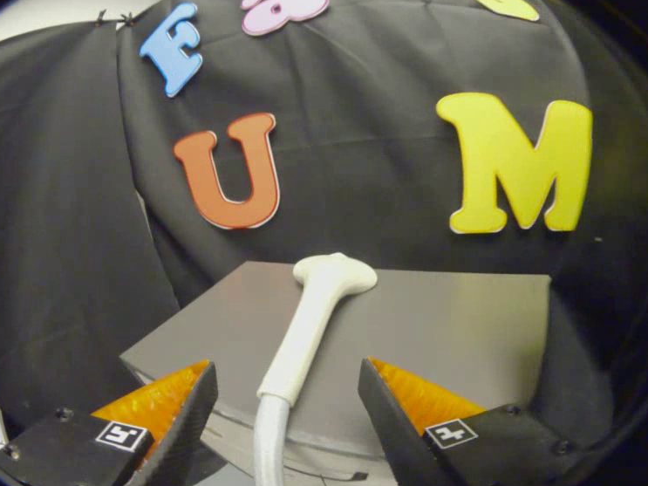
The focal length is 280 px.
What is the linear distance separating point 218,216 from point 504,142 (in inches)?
25.34

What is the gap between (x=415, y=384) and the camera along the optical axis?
4.43 inches

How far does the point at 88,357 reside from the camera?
454 millimetres

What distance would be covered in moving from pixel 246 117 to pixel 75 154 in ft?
1.455

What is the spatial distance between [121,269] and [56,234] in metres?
0.218

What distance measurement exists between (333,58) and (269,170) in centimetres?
30.3

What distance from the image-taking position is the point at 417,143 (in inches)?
18.57

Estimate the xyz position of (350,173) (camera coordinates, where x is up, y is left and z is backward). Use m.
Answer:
(0.152, -0.052, -0.520)

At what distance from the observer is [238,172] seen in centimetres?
57.3

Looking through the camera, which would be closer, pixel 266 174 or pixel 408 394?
pixel 408 394

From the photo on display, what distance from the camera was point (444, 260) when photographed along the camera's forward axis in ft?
1.772

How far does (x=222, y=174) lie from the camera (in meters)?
0.584

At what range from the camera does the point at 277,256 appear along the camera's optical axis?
633 millimetres

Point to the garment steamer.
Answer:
[309, 329]

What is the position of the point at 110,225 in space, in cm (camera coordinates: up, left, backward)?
(5.7, 53.5, -55.9)

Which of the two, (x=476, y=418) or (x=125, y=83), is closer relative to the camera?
(x=476, y=418)

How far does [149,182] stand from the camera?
595 mm

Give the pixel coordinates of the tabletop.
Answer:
(467, 329)

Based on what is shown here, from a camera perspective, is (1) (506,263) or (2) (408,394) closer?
(2) (408,394)
